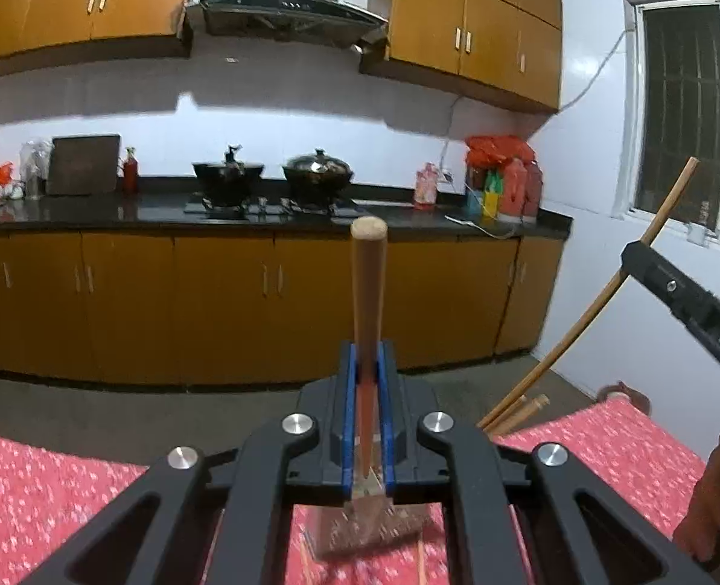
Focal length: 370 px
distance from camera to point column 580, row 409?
1.583 m
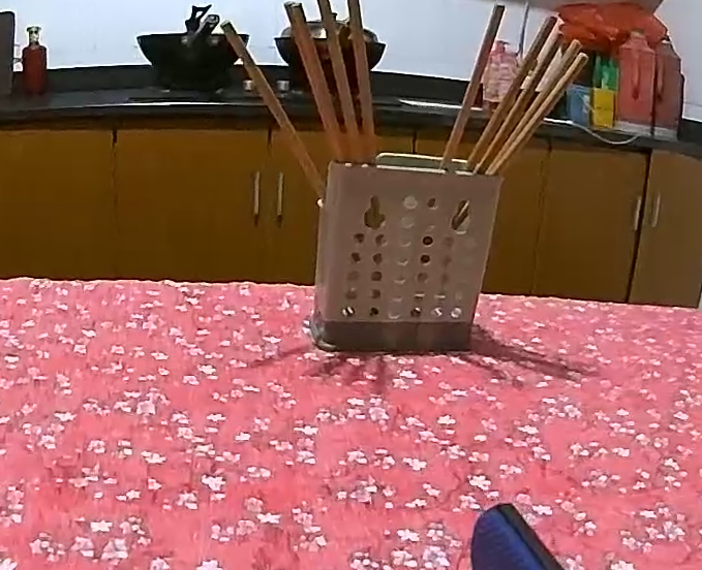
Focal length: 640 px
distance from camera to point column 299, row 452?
0.342 m
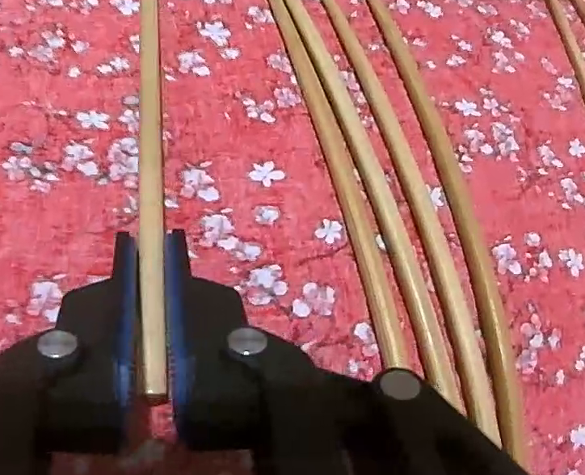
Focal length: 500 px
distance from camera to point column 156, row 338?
0.107 m
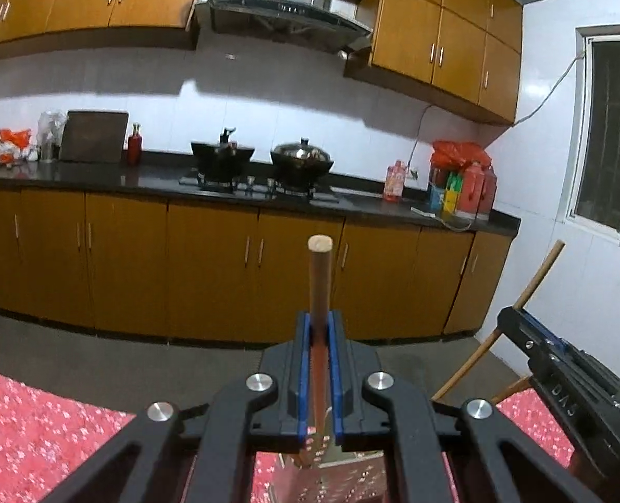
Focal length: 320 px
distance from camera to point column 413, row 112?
1.870 m
